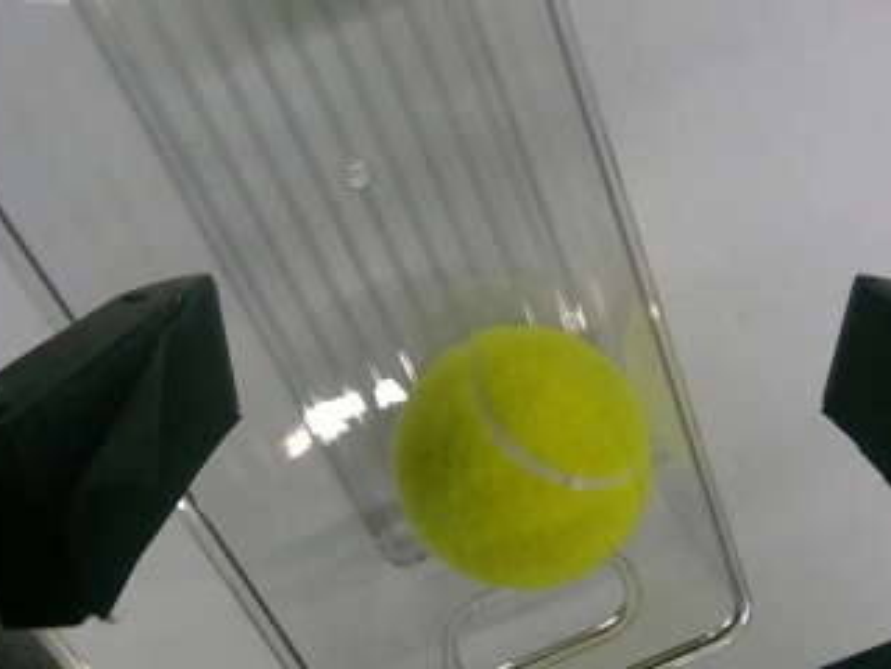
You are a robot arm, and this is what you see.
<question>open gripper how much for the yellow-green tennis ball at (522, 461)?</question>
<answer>5.6 cm</answer>
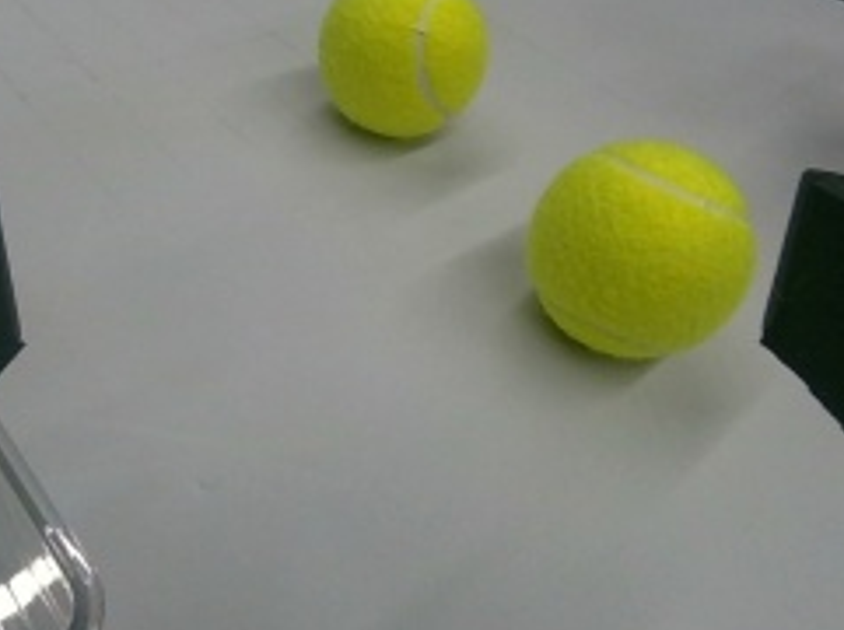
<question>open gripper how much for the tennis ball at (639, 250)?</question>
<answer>6.2 cm</answer>
